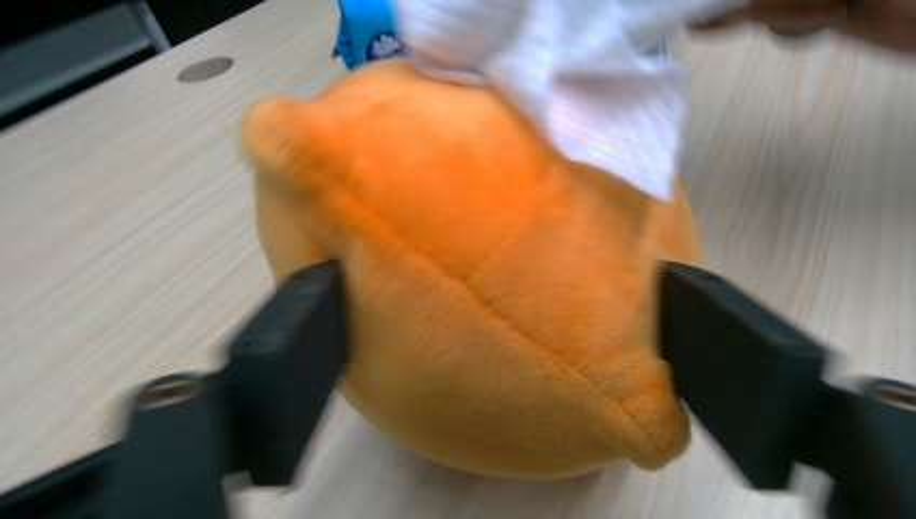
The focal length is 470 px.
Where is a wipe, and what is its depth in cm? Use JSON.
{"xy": [571, 57], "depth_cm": 9.9}
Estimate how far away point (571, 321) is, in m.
0.094
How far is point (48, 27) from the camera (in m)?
1.456
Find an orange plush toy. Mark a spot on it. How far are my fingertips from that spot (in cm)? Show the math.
Where the fingertips would meet: at (497, 290), depth ~ 11.4 cm
Orange plush toy: at (497, 245), depth ~ 9.3 cm
Ahead = object depth - fingertip depth = 9.3 - 11.4 = -2.1 cm
Right of the fingertips ~ -0.2 cm
Down from the fingertips ~ -1.0 cm
Total distance = sqrt(ahead**2 + right**2 + down**2) = sqrt((-2.1)**2 + (-0.2)**2 + (-1.0)**2) = 2.3 cm
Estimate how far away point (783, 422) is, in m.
0.066
